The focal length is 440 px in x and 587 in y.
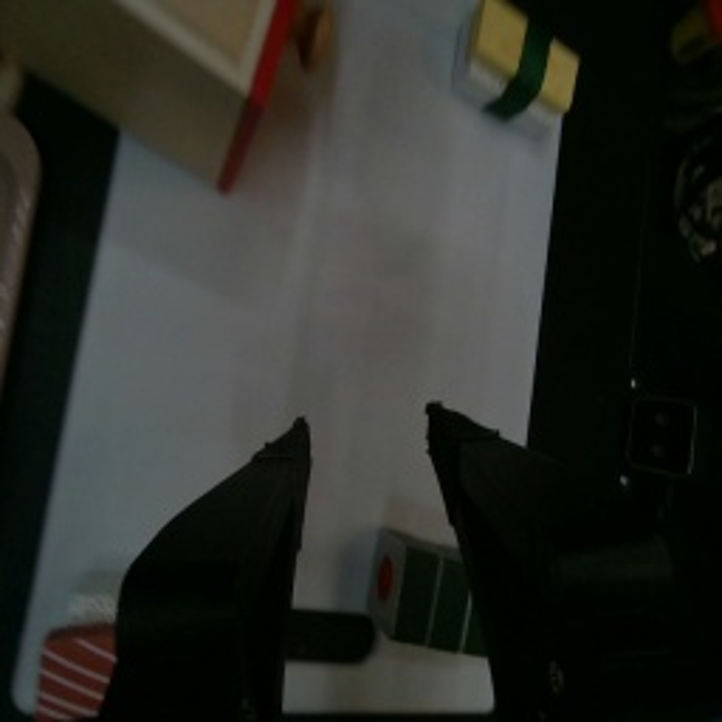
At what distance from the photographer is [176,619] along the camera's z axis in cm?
6.9

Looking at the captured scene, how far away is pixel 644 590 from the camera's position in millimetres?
72

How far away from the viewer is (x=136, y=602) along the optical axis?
7.0cm

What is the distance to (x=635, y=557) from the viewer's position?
0.237 feet

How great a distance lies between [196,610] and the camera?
0.07 metres

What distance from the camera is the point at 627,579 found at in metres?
0.07
